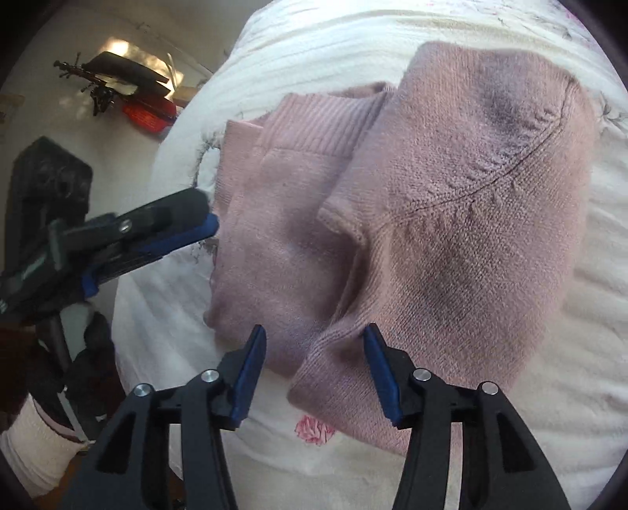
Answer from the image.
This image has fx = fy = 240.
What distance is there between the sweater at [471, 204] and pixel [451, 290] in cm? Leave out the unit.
4.5
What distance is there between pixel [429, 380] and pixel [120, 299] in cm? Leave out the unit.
65.0
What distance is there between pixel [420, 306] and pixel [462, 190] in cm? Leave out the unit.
6.4
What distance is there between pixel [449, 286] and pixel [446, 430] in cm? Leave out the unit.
7.6
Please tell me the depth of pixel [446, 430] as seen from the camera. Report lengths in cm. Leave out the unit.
4.8
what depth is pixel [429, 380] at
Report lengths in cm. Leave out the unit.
7.1
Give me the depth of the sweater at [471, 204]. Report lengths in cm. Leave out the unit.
9.7
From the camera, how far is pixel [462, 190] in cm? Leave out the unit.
9.8
